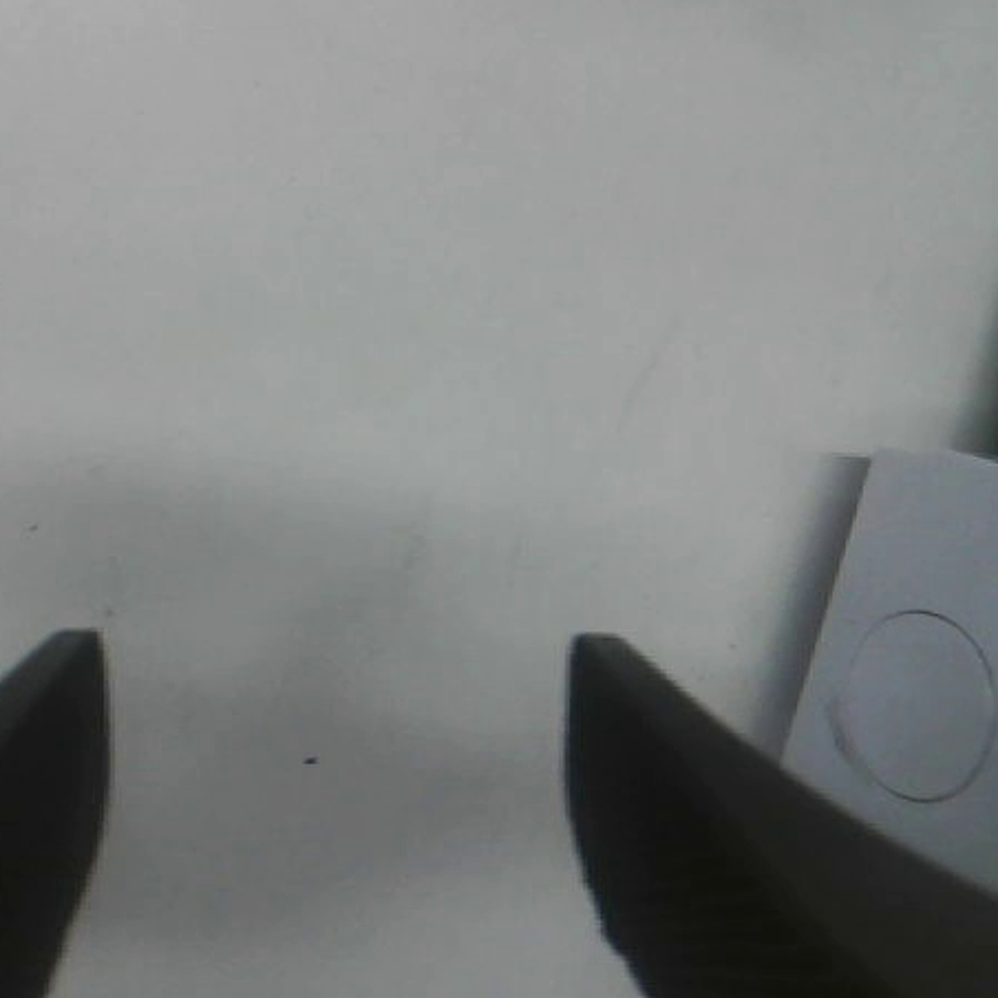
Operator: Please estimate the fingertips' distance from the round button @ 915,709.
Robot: 0.143 meters
